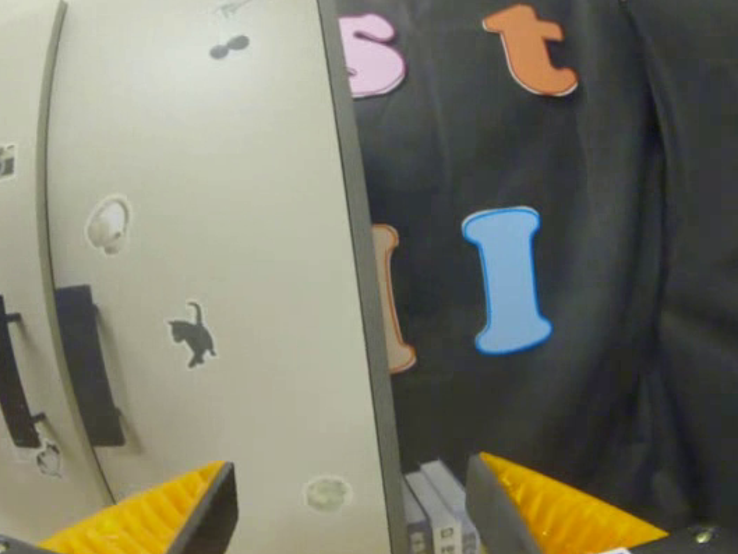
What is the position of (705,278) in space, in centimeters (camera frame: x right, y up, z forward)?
(61.8, -0.1, 65.0)

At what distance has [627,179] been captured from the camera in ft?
2.441

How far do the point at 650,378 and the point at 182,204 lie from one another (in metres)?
0.925

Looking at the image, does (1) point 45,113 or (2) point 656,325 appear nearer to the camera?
(1) point 45,113

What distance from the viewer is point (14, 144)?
0.310 m

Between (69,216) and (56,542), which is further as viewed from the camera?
(69,216)

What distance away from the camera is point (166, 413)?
34.8 centimetres

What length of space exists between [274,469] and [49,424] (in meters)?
0.231

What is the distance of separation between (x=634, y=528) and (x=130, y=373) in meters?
0.382

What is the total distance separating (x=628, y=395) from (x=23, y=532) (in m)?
1.073

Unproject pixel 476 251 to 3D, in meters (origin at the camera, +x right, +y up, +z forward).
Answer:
(0.195, 0.051, 0.790)

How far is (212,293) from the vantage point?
34.7 cm

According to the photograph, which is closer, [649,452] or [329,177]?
[329,177]

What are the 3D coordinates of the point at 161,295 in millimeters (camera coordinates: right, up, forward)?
(-173, -17, 344)

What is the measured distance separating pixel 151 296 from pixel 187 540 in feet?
0.963

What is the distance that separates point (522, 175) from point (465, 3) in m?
0.484

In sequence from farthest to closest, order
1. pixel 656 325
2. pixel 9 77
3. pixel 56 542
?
pixel 656 325
pixel 9 77
pixel 56 542

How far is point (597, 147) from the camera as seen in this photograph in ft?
2.506

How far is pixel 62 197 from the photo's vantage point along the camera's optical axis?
331mm

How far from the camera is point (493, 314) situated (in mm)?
793

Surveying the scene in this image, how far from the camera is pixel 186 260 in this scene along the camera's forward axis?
0.345 m

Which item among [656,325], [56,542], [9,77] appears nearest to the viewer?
[56,542]

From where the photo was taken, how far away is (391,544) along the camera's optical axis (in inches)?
14.61
